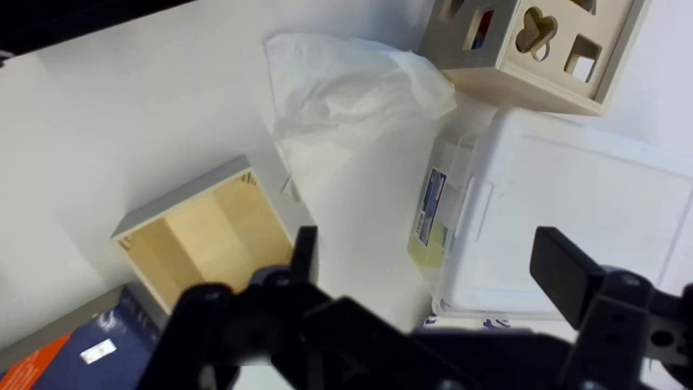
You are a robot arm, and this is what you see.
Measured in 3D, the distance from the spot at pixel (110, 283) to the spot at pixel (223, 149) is 17.5 centimeters.
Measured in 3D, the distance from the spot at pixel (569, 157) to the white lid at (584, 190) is 4.4 centimeters.
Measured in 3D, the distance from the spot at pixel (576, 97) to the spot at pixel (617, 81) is 5.8 centimeters.
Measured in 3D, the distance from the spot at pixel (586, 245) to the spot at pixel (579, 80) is 17.5 centimeters.
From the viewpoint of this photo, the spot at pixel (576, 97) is 36.5 centimeters away.
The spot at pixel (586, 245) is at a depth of 43.0 centimeters.
